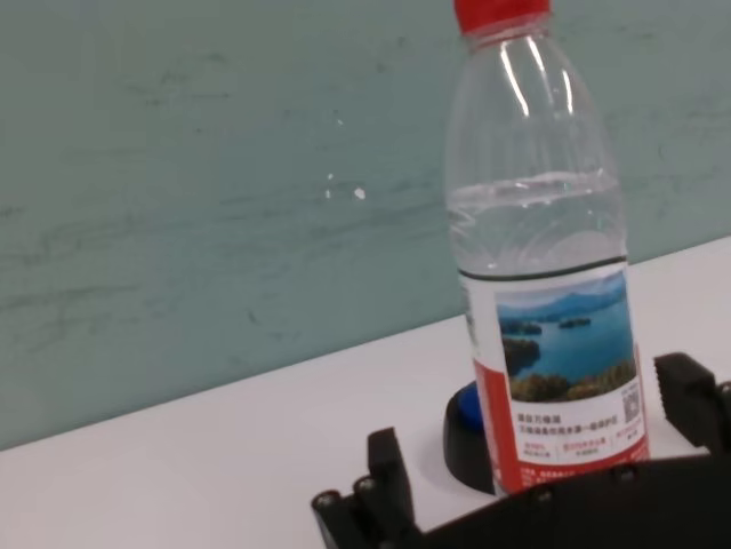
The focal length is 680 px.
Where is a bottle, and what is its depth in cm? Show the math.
Location: (537, 220)
Edge pixels: (453, 250), (623, 227)
Apparent size = √((623 − 453)² + (250 − 227)²) = 172 px
Real size ≈ 5.8 cm
Distance = focal length × real size ÷ apparent size = 680 × 5.8 ÷ 172 = 22.9 cm
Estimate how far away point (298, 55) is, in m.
0.510
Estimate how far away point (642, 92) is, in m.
0.611
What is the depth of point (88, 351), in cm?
50.0
